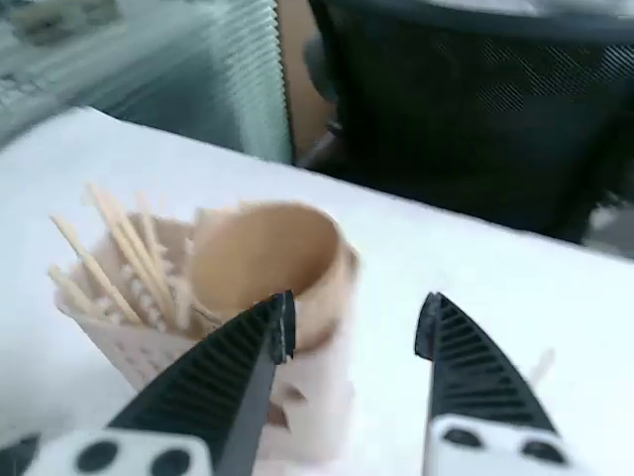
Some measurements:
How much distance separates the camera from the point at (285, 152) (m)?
1.184 meters
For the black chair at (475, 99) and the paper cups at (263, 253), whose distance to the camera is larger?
the black chair
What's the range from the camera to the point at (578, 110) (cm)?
52.9 centimeters
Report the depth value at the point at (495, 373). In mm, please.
94 millimeters
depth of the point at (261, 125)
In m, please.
1.068 meters
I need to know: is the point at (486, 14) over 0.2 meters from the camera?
yes
